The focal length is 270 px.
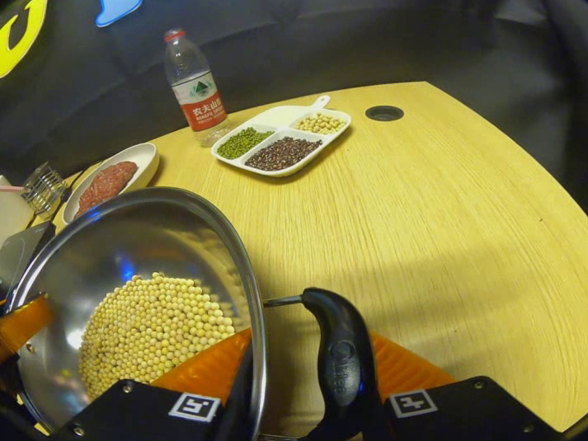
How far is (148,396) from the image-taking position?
5.7cm

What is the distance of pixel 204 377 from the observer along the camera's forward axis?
0.272 ft

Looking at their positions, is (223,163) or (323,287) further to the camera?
(223,163)

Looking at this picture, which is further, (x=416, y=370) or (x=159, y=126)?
(x=159, y=126)

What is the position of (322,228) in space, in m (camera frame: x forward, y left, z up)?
(0.213, -0.023, -0.008)

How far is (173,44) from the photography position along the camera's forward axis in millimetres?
266

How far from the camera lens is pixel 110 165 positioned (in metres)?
0.422

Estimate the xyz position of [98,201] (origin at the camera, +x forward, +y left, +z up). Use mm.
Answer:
(335, 309, 34)

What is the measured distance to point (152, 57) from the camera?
0.364 m

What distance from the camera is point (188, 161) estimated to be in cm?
37.8

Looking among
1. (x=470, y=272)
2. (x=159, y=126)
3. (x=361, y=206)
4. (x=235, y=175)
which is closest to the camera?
(x=470, y=272)

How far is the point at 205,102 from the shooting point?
1.103 feet

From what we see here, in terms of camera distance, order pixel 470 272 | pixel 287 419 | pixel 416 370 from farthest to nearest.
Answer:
pixel 470 272 → pixel 287 419 → pixel 416 370

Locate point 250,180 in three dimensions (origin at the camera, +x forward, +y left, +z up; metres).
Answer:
(0.292, 0.049, 0.050)

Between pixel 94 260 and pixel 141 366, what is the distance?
5.01 inches

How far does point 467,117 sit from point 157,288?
0.434 metres

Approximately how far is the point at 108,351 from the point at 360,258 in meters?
0.226

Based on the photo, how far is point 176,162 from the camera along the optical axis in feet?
1.278

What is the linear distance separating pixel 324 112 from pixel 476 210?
0.254m

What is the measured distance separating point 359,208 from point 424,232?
5.9cm

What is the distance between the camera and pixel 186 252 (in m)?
0.193

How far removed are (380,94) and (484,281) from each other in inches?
15.34

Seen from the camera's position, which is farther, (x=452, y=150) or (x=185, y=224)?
(x=452, y=150)
